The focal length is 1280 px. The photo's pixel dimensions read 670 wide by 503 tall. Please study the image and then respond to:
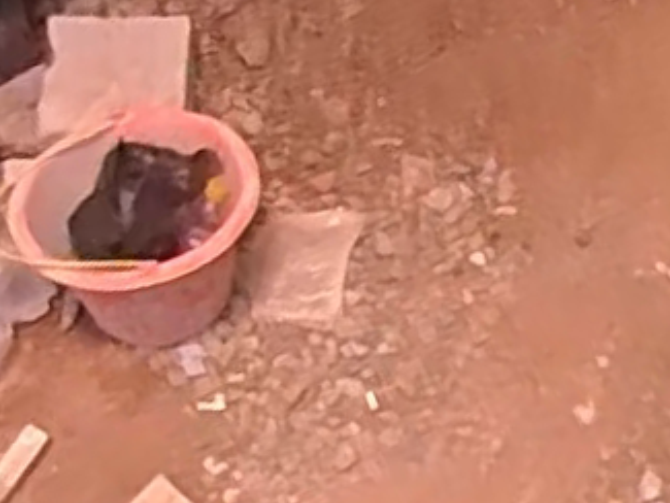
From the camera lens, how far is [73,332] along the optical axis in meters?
1.695

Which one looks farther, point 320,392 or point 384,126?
point 384,126

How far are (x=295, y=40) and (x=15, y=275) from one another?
0.613 m

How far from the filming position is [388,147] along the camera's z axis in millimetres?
1875

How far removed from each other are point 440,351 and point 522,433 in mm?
153

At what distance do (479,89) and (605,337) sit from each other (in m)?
0.432

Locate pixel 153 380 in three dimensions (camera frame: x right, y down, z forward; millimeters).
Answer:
(-235, 167, 1654)

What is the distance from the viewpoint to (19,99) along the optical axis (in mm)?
1899

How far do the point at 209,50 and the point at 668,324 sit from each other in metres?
0.795

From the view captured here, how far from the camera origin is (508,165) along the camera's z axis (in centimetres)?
181.8

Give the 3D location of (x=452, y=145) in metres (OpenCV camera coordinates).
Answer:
(0.171, -0.155, 1.858)

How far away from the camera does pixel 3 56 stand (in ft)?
6.413

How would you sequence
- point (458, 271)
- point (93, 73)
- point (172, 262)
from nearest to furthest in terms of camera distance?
point (172, 262)
point (458, 271)
point (93, 73)

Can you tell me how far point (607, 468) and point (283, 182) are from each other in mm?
619

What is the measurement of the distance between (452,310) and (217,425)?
0.347 m

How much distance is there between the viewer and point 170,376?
5.450ft

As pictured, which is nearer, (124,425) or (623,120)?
(124,425)

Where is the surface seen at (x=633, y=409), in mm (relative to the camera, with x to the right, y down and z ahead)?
(380, 200, 1620)

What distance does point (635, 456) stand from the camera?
1585 mm

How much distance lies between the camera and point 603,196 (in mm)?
1779

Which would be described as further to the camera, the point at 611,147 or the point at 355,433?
the point at 611,147

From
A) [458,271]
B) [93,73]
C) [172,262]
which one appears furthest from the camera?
[93,73]

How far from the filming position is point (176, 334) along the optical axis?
5.532 ft
